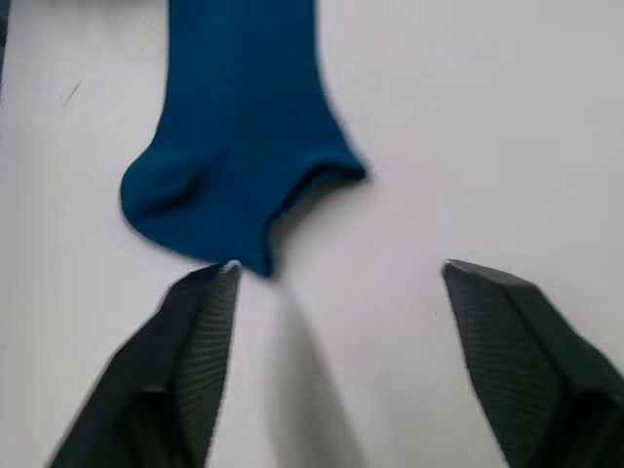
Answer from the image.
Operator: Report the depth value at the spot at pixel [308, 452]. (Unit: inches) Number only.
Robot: 4
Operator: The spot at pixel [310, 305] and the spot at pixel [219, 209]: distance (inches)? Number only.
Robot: 2
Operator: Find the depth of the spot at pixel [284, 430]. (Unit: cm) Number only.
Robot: 11
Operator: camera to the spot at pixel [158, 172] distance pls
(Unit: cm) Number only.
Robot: 16
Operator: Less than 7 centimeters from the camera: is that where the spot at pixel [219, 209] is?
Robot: No.
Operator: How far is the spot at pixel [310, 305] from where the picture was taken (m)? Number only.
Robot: 0.13
